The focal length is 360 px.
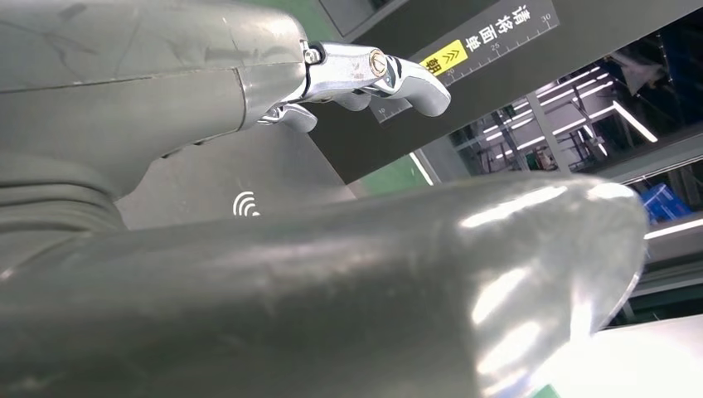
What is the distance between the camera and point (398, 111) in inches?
16.64
